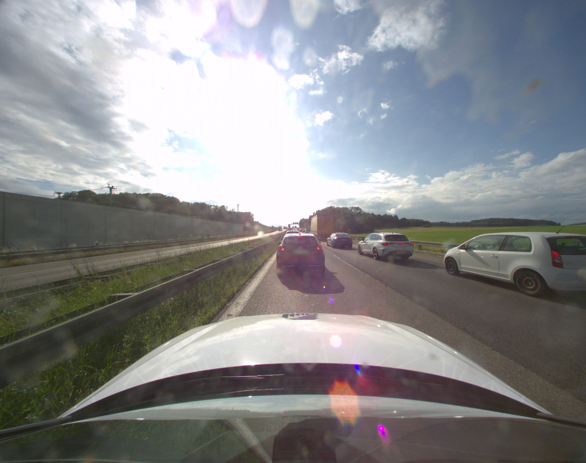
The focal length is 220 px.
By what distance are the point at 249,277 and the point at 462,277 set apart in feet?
22.7

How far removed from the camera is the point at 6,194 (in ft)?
62.6

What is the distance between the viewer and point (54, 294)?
149 inches

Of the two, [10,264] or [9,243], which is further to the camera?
[9,243]

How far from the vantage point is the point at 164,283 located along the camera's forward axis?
4.21 meters

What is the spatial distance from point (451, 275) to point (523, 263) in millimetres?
2280

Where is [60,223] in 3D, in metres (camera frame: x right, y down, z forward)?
(-25.26, -0.71, 23.40)

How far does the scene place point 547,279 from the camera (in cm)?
474

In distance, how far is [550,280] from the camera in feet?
15.5

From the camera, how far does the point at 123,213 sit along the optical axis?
32.0 m

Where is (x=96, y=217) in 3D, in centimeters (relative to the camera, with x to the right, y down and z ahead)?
(-2538, -154, 2777)

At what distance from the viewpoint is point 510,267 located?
5.49 meters

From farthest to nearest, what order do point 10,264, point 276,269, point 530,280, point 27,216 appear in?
point 27,216 → point 10,264 → point 276,269 → point 530,280

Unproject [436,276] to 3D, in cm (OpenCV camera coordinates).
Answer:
(454, 148, 713)

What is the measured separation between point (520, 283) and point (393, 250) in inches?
216

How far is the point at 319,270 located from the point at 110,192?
6820 cm

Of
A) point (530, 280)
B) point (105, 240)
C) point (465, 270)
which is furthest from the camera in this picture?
point (105, 240)

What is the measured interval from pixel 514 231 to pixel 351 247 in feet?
46.8

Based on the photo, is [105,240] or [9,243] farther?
[105,240]

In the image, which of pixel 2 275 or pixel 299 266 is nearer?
pixel 299 266

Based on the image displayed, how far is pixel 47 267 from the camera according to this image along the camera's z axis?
42.7ft

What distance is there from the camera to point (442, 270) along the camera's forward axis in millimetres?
8214

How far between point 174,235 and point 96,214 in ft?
59.4
